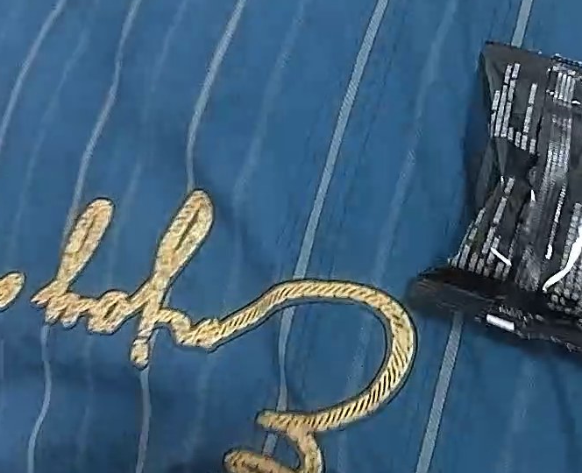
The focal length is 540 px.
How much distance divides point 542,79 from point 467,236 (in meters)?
0.07

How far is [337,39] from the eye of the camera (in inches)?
8.77

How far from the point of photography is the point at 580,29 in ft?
0.62

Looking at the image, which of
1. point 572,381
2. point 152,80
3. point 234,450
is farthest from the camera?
point 152,80

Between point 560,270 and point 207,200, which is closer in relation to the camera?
point 560,270

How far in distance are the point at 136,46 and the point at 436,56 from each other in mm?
150

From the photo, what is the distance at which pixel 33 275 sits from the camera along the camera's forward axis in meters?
0.25

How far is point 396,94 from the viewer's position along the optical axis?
20.8 centimetres

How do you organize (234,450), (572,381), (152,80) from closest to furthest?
(572,381)
(234,450)
(152,80)

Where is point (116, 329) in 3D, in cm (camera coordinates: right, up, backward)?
(-8.0, -3.8, -23.0)

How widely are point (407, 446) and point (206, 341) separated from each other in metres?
0.09

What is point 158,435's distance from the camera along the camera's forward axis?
21.4 cm

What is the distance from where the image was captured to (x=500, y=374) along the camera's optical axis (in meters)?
0.17

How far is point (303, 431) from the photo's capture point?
192 mm

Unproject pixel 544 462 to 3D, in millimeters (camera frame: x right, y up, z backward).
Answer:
(88, -79, -160)

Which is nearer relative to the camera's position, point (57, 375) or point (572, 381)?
point (572, 381)

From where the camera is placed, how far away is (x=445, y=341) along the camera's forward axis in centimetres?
18.1

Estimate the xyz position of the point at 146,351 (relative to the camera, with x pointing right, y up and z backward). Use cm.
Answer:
(-6.4, -4.6, -22.2)

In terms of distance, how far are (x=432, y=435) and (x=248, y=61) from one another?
176 mm

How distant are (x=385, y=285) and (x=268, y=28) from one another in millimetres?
131

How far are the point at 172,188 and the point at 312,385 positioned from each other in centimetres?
10.5

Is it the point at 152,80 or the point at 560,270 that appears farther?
the point at 152,80

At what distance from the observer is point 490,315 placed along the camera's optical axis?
0.565ft
